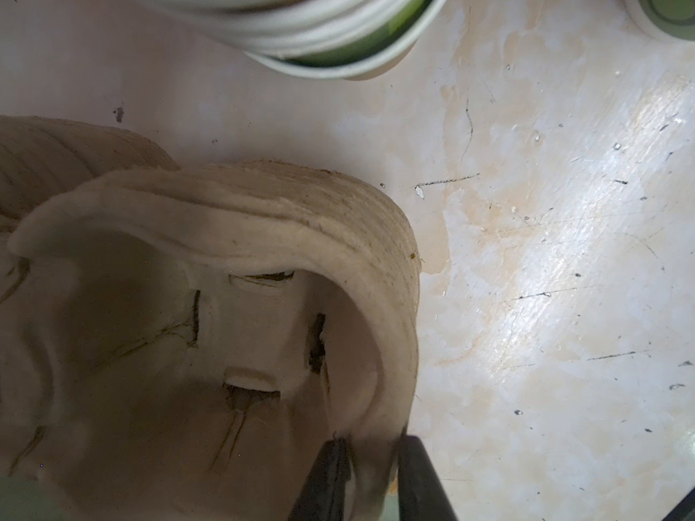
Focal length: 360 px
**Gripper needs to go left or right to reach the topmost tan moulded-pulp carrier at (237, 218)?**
Left

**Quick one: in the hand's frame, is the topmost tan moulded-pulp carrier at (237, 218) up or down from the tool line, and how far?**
Up by 6.0 centimetres

